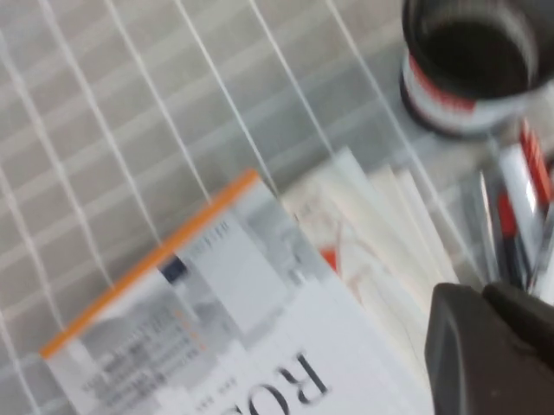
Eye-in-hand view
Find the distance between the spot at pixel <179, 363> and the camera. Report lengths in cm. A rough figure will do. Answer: Approx. 33 cm.
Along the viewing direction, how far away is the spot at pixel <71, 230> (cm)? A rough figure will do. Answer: Approx. 41 cm.
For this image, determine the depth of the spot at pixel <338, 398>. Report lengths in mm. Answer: Approx. 311 mm.
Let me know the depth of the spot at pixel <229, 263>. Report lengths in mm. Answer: Approx. 331 mm.
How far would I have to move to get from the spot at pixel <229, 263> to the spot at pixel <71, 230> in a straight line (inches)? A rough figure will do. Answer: Approx. 6 in.
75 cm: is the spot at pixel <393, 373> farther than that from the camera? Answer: No.
